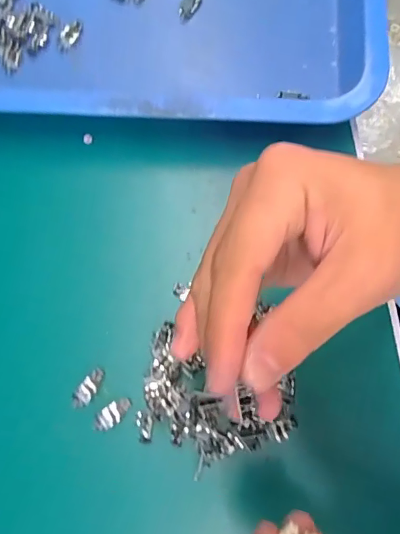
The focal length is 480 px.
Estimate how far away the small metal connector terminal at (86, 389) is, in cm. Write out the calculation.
Edge pixels: (103, 369), (74, 406)
True size ≈ 2.9 cm
Size in pixels = √((103 - 74)² + (406 - 369)²) = 47 px
Distance from the camera = focal length · true size / size in pixels = 480 · 2.9 / 47 = 29.6 cm
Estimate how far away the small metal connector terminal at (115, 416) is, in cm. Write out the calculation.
Edge pixels: (95, 427), (130, 401)
True size ≈ 2.7 cm
Size in pixels = √((130 - 95)² + (427 - 401)²) = 44 px
Distance from the camera = focal length · true size / size in pixels = 480 · 2.7 / 44 = 29.5 cm
